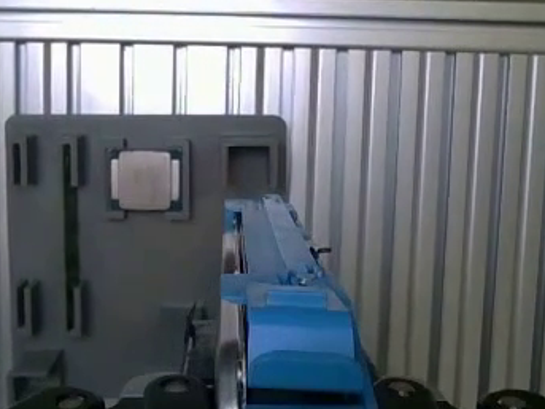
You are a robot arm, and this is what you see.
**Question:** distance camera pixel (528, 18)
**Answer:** Its depth is about 18.1 inches.

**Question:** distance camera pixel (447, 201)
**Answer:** Its depth is about 18.9 inches.

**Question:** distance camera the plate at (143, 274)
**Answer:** Its depth is about 18.3 inches.

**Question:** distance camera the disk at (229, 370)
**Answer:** Its depth is about 4.3 inches.

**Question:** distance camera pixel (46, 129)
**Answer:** Its depth is about 17.3 inches.

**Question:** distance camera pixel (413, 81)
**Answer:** Its depth is about 18.2 inches.

